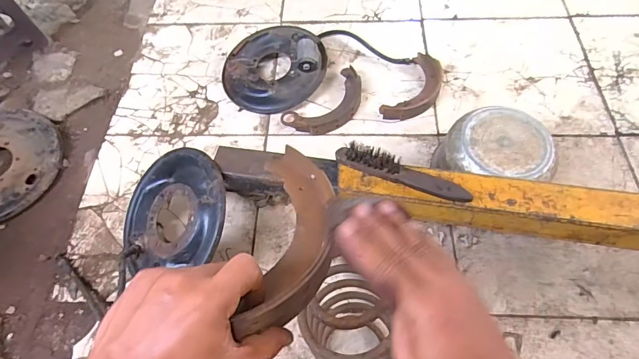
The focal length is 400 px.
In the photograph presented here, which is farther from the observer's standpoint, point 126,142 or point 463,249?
point 126,142

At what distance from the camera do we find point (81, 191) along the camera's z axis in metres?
0.890

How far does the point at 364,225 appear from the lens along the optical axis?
0.291 m

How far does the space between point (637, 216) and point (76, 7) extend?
1.513 meters

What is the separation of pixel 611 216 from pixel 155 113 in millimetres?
979

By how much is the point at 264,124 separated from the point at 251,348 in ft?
2.418

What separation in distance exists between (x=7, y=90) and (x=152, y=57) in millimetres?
393

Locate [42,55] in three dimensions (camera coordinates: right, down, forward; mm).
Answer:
(-793, -355, 1127)

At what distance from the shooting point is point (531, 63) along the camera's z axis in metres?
1.011

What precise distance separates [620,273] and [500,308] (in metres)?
0.245

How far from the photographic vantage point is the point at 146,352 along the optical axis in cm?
24.3

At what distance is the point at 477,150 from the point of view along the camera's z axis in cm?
75.3

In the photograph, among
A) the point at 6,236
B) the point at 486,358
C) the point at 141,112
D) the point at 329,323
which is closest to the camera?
the point at 486,358

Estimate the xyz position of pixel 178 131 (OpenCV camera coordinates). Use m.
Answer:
(-0.348, -0.118, 0.972)

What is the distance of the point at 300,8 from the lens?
1159 mm

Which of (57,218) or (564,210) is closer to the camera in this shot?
(564,210)

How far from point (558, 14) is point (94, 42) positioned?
4.212 ft

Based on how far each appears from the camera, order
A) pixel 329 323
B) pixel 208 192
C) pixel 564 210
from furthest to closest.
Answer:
pixel 208 192
pixel 564 210
pixel 329 323

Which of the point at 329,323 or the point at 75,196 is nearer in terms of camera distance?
the point at 329,323

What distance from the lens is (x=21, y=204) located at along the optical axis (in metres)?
0.872

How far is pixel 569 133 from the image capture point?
910 mm

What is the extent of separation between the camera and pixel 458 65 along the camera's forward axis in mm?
1020

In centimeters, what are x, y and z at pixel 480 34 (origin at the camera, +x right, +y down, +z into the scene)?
(43.1, -39.0, 107.0)
